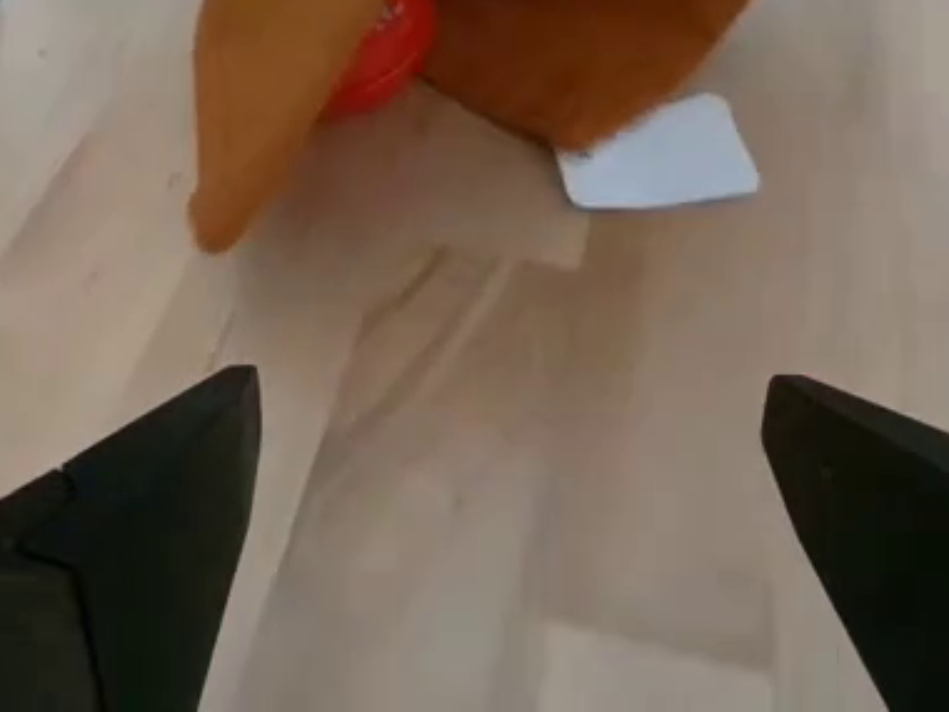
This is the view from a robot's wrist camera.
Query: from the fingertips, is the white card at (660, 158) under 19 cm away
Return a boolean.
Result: true
